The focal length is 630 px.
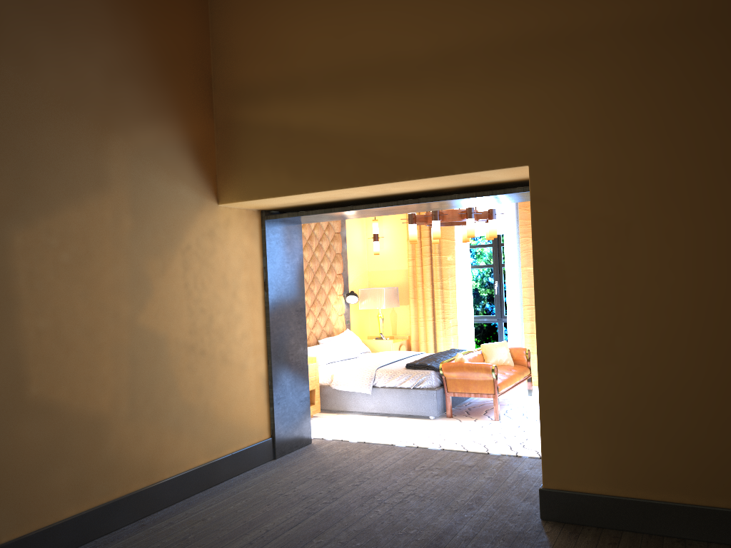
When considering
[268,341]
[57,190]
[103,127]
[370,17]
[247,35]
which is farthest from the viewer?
[268,341]

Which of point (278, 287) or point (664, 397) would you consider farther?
point (278, 287)

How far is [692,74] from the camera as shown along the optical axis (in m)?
3.49

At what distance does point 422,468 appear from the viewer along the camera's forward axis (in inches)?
202

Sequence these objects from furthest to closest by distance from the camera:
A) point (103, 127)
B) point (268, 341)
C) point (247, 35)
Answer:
point (268, 341), point (247, 35), point (103, 127)

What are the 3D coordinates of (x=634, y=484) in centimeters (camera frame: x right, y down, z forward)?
(157, 115, 368)

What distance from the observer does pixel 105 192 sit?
4119 mm

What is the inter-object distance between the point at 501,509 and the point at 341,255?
5.45 metres

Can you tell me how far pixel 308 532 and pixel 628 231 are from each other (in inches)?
104

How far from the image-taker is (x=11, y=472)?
350 centimetres

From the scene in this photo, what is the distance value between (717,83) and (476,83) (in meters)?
1.36

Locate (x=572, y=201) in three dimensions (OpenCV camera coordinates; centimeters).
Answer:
(124, -51, 380)

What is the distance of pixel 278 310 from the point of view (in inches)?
223

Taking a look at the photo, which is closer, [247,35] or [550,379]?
[550,379]

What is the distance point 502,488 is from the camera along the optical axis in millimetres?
4547

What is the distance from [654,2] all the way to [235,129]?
303 centimetres

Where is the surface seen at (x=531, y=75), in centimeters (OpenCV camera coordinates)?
(102, -130, 389)

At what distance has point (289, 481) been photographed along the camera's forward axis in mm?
4922

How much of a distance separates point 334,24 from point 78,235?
2.29 m

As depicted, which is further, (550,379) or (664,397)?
(550,379)

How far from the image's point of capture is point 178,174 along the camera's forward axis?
15.4 feet

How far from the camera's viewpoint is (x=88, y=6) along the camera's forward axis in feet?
13.3

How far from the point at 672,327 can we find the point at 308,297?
17.3 ft
